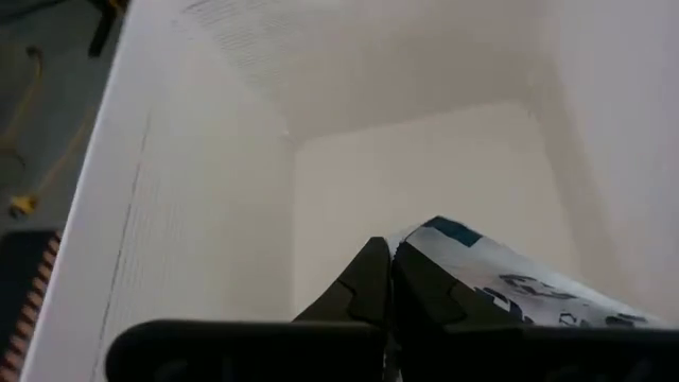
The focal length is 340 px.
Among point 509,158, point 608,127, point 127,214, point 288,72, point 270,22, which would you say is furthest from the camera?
point 509,158

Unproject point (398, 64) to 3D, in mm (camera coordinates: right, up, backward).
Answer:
(48, 110, -291)

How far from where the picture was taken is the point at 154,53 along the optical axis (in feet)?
0.742

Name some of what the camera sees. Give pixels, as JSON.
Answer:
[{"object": "packet", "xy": [509, 289]}]

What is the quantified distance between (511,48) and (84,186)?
0.312 meters

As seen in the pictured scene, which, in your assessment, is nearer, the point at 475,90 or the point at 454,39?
the point at 454,39

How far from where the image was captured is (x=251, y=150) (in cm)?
31.9

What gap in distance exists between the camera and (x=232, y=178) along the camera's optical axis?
287 millimetres

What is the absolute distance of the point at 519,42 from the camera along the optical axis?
27.5 centimetres

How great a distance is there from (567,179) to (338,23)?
0.225 meters

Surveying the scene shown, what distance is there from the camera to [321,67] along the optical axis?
29.3cm

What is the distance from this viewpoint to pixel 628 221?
0.687ft

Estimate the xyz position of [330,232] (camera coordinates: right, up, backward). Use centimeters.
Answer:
(-1.2, -4.0, -35.3)

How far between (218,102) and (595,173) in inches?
11.47

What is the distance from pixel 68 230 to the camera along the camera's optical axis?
0.531 ft

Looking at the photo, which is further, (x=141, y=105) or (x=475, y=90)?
(x=475, y=90)

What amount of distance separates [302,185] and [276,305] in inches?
5.23

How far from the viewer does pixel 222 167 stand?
0.276 meters
